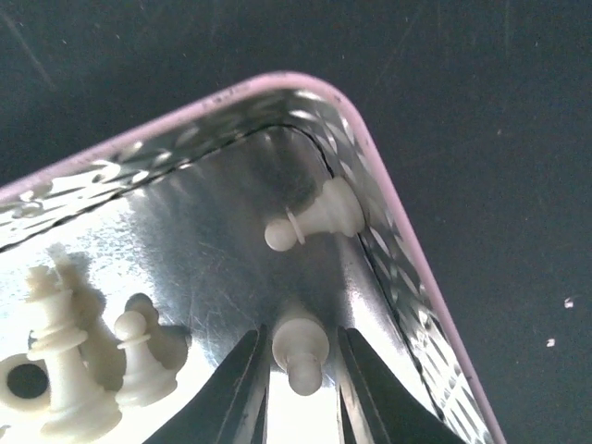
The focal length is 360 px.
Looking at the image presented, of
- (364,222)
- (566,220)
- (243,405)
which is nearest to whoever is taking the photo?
(243,405)

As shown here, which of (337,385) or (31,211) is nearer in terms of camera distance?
(31,211)

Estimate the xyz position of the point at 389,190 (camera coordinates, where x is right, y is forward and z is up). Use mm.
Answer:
(16, 59, 5)

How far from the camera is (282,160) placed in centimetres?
10.2

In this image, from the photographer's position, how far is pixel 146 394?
3.62 inches

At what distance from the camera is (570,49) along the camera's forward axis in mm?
108

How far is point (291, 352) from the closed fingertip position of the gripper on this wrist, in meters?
0.005

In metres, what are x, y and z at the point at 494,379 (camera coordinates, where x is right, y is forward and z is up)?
(0.065, 0.116, -0.051)

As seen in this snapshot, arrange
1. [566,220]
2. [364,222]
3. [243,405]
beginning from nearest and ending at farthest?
1. [243,405]
2. [364,222]
3. [566,220]

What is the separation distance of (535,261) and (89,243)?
0.13m

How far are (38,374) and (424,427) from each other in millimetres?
98

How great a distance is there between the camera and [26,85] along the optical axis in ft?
0.33

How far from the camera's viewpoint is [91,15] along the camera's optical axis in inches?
3.89

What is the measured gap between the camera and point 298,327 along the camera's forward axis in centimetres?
10.1

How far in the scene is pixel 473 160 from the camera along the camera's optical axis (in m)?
0.11

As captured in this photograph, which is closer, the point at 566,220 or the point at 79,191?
the point at 79,191

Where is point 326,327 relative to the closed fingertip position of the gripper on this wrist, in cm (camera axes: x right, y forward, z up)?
(0.7, 1.1, 0.2)

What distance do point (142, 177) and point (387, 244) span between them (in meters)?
0.06

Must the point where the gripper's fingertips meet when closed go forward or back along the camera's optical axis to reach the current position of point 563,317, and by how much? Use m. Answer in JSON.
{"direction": "forward", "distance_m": 0.020}

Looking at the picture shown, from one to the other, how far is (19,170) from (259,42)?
0.08m

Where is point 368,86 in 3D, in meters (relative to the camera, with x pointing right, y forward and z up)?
(0.022, 0.105, 0.040)

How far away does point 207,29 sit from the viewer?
10.1cm

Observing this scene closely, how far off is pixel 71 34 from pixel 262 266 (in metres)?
0.08

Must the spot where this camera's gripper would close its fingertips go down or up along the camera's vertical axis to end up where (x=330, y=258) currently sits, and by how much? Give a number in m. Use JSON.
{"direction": "up", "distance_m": 0.023}

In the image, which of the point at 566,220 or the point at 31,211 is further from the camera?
the point at 566,220

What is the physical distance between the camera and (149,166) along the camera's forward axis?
0.08 m

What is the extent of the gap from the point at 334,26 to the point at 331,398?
0.359ft
